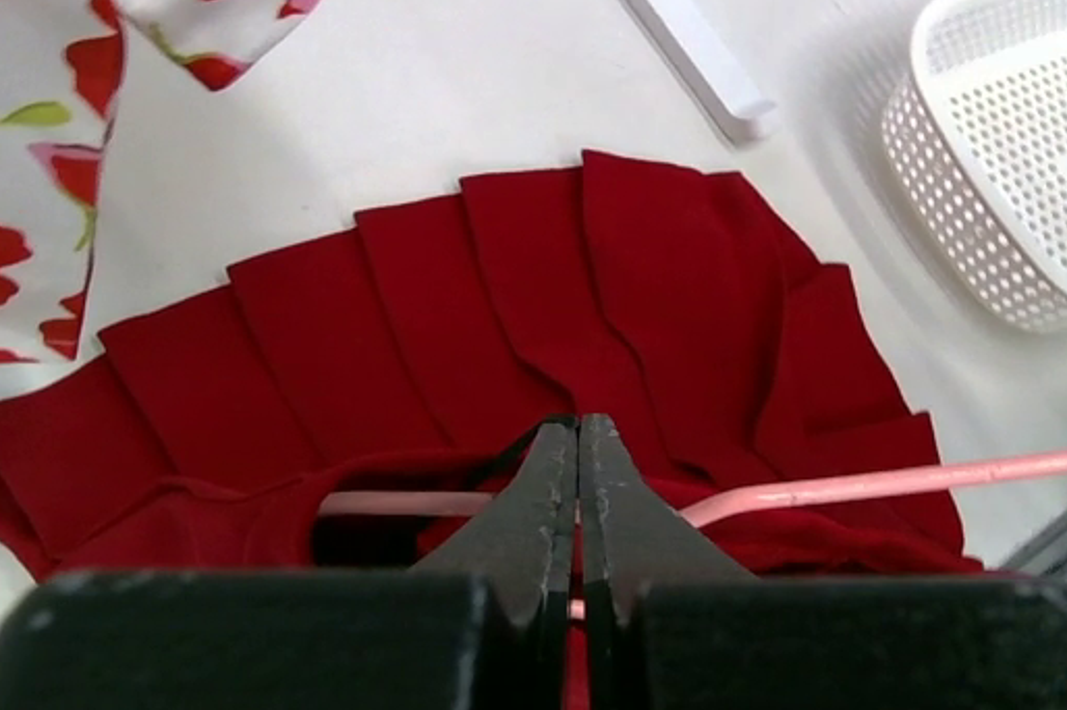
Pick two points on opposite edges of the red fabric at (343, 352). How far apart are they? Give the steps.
Real size ≈ 6.2 cm
Opposite edges: (278, 382), (390, 332)
Apparent size = √((390 − 278)² + (382 − 332)²) = 123 px
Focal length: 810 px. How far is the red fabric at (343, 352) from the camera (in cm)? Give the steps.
Distance = focal length × real size / apparent size = 810 × 6.2 / 123 = 40.8 cm
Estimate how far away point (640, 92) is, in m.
0.532
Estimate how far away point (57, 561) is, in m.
0.366
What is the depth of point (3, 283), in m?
0.213
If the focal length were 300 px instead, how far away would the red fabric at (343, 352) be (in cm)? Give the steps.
Distance = focal length × real size / apparent size = 300 × 6.2 / 123 = 15.1 cm
